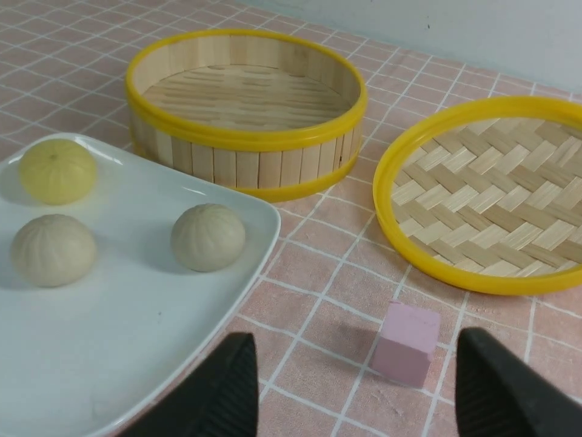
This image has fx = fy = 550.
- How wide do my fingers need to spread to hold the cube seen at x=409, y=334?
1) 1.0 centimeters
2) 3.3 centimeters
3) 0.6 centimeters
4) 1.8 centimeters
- 2
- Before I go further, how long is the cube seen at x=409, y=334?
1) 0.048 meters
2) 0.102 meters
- 1
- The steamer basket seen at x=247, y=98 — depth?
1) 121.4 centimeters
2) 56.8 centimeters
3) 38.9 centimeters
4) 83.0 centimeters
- 2
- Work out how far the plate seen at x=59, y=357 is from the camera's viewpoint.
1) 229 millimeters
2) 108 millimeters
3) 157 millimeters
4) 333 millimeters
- 4
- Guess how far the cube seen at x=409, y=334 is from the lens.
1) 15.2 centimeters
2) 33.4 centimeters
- 2
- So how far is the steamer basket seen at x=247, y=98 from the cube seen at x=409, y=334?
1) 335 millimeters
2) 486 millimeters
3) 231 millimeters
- 1
